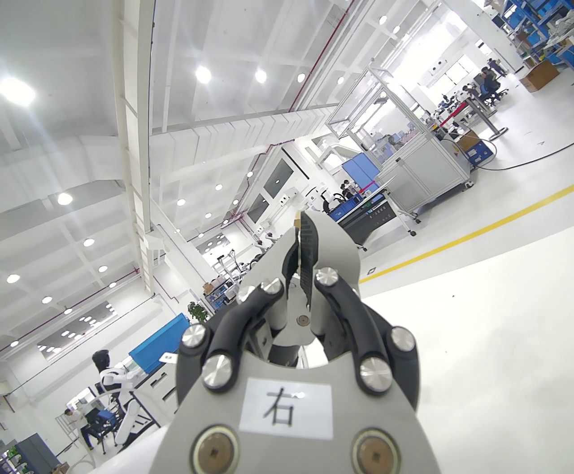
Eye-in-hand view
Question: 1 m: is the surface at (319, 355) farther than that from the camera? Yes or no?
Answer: No

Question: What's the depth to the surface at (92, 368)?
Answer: 4.898 m

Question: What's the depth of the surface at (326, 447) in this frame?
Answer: 0.051 m

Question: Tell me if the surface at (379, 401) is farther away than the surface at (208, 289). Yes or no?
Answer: No

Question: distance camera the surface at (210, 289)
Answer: 4.643 m

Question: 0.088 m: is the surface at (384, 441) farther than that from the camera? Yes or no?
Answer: No

